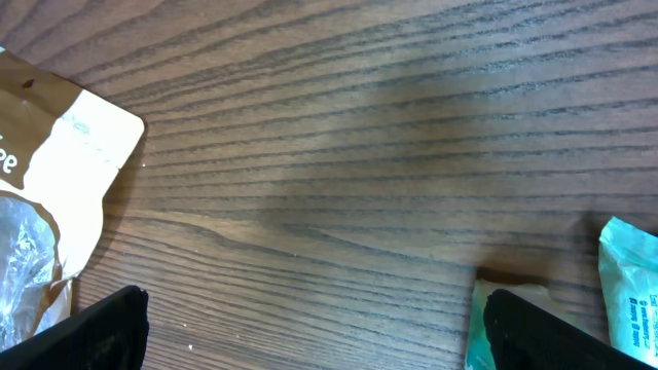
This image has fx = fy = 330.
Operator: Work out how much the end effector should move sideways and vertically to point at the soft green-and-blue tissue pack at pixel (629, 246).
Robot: right 9.2 cm, then up 1.2 cm
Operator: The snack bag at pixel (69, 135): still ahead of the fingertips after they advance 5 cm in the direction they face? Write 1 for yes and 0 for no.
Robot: 1
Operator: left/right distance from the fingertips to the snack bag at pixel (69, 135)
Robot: left 13.3 cm
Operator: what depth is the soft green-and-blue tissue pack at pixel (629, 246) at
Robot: 10.0 cm
